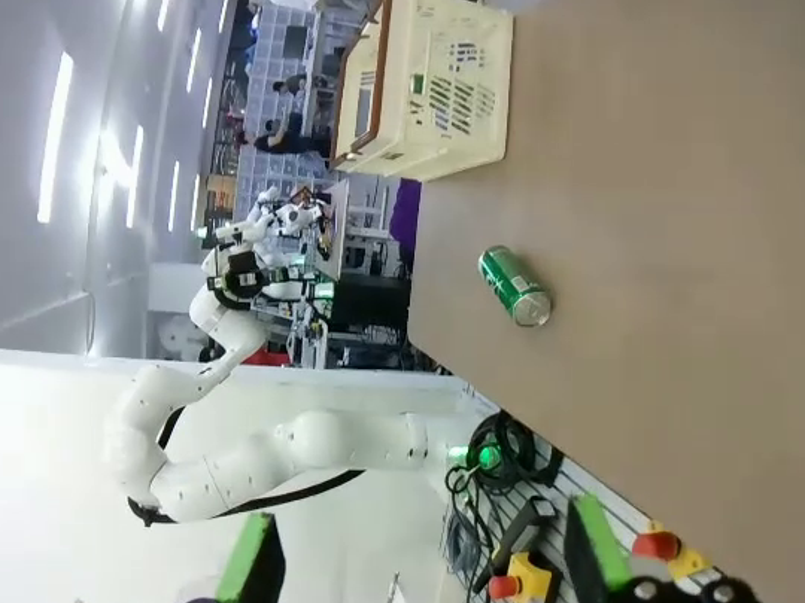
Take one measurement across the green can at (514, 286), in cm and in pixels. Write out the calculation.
True span ≈ 4.8 cm
Edge pixels: (500, 299), (530, 274)
Apparent span = √((530 − 500)² + (299 − 274)²) = 39 px
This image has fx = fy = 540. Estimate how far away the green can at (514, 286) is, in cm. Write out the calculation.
Distance = focal length × true span ÷ apparent span = 540 × 4.8 ÷ 39 = 66.5 cm
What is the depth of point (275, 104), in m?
5.697
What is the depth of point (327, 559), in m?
2.068
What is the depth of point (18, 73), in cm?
196.1
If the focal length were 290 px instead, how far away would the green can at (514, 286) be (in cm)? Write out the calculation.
Distance = focal length × true span ÷ apparent span = 290 × 4.8 ÷ 39 = 35.7 cm
